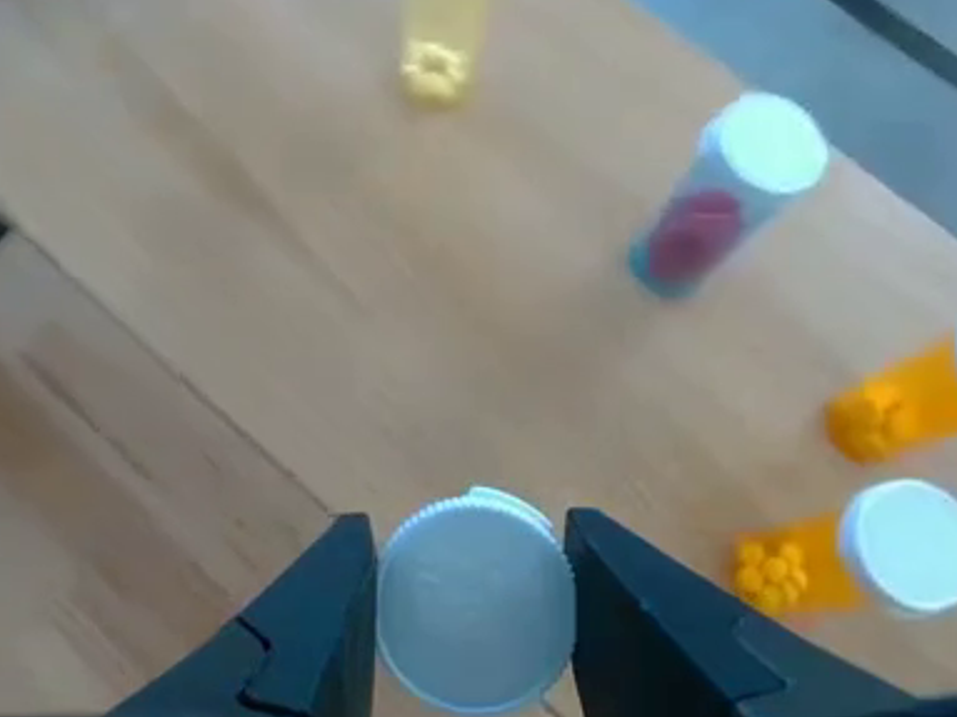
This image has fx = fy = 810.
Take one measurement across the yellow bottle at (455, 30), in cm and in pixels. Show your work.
Actual size ≈ 2.4 cm
Edges: (404, 26), (484, 33)
Apparent size = sqrt((484 - 404)^2 + (33 - 26)^2) = 80 px
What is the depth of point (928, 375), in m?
0.20
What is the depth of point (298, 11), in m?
0.26
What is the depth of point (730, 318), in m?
0.24
